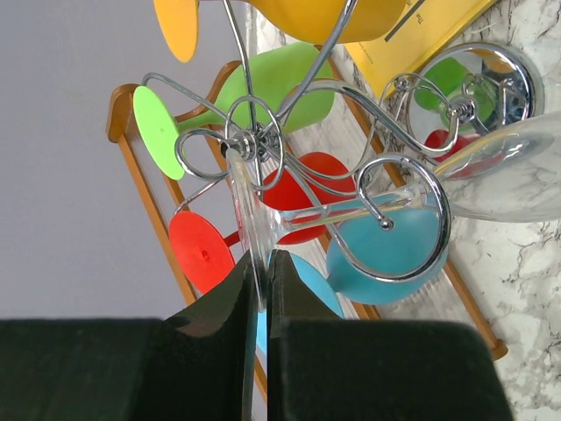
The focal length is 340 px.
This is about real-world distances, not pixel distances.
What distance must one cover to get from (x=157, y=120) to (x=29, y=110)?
0.35 m

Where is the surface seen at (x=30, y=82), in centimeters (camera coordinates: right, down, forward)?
(-35.6, -18.5, 47.7)

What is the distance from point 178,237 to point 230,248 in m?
0.05

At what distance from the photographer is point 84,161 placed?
21.58 inches

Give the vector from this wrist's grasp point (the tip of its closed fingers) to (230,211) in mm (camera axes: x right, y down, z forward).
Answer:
(-110, -26, 605)

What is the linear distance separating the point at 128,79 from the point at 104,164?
14.5 cm

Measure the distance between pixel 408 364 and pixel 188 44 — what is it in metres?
0.22

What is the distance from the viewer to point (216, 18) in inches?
24.68

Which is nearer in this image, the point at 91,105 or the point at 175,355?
the point at 175,355

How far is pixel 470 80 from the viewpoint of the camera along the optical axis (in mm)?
379

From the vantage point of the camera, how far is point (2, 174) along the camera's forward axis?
482 mm

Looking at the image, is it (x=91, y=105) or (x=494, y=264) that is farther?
(x=91, y=105)

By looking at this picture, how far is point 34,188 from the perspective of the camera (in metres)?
0.51

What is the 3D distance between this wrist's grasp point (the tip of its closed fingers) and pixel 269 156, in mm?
81

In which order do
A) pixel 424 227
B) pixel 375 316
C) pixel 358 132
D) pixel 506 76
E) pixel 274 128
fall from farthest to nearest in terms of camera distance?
pixel 375 316 > pixel 358 132 > pixel 506 76 > pixel 424 227 > pixel 274 128

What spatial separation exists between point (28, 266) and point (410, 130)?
0.61m

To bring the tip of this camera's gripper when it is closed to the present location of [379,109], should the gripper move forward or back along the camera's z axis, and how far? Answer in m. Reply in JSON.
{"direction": "forward", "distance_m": 0.141}

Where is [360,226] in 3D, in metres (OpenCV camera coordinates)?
(0.058, 0.009, 0.259)

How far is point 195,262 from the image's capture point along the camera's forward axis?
0.27 m

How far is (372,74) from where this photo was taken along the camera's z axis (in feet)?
1.55

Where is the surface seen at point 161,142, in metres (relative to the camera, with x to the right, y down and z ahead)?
(-0.098, -0.058, 0.275)

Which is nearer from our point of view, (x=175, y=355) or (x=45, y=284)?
(x=175, y=355)

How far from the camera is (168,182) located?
1.263ft

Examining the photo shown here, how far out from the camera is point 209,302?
0.09 m

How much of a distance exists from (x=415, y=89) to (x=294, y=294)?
1.363ft

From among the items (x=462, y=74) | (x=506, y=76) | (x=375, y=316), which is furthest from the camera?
(x=375, y=316)

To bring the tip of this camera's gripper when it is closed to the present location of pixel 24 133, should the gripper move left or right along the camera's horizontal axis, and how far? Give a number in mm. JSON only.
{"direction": "left", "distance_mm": 365}
